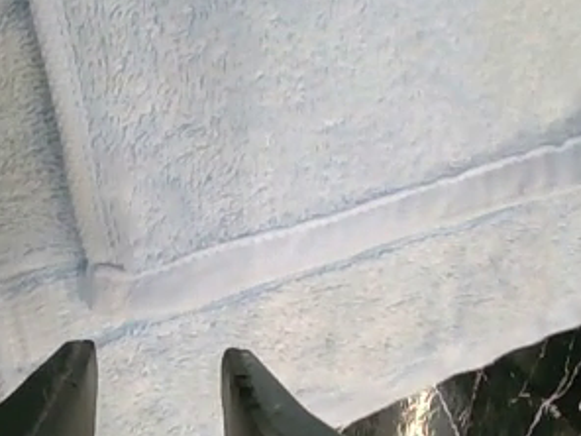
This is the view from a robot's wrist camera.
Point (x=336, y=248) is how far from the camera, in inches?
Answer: 8.5 in.
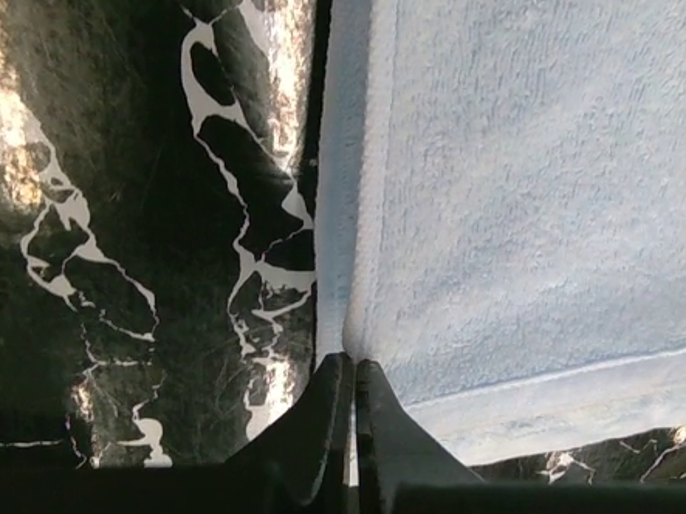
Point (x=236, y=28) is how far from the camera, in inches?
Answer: 5.2 in.
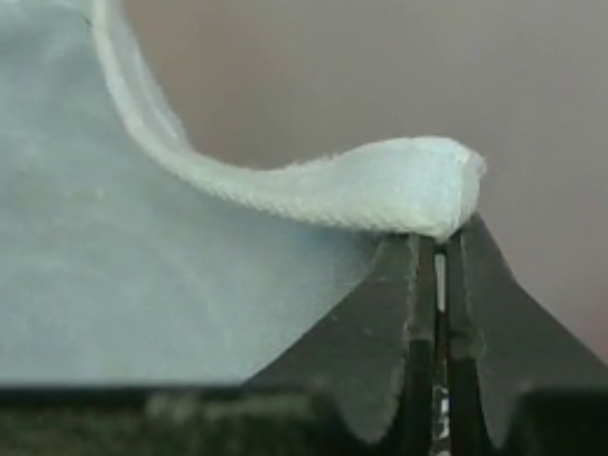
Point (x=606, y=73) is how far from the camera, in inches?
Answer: 24.4 in.
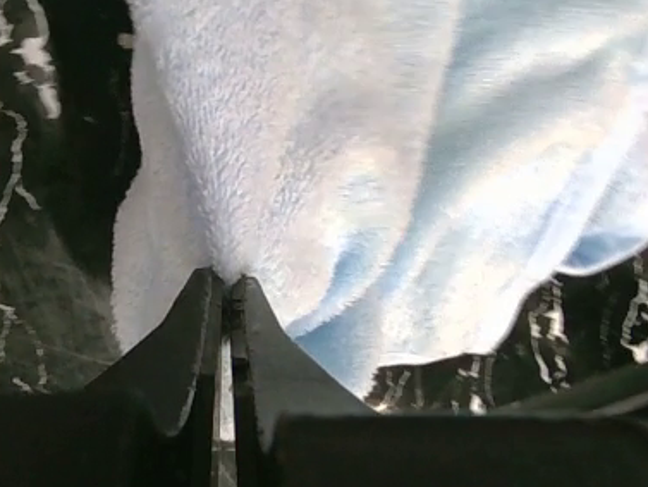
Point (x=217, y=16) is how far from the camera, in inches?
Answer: 6.4 in.
